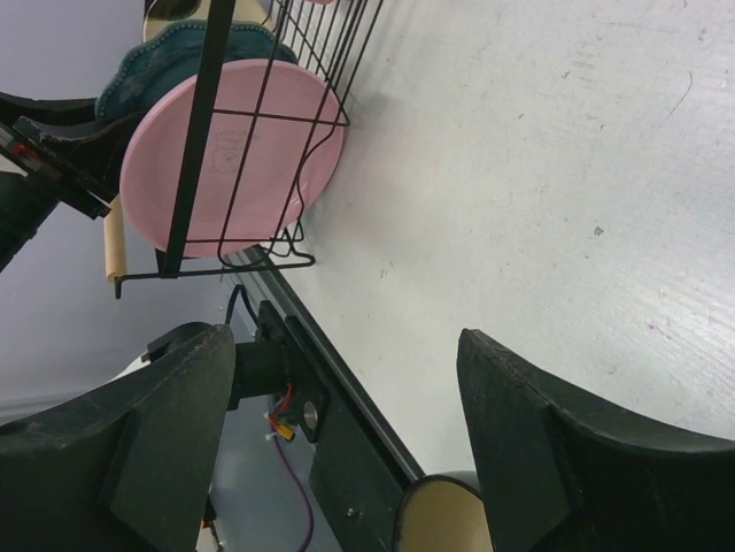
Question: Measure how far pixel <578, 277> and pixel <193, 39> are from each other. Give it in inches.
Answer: Somewhere around 12.4in.

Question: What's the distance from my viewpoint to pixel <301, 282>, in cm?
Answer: 56.6cm, roughly.

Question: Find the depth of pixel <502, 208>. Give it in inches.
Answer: 12.1in, roughly.

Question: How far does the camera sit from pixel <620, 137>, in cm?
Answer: Somewhere near 24.2cm.

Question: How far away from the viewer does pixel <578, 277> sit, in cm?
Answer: 26.5cm from the camera.

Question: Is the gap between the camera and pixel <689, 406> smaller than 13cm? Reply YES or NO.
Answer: NO

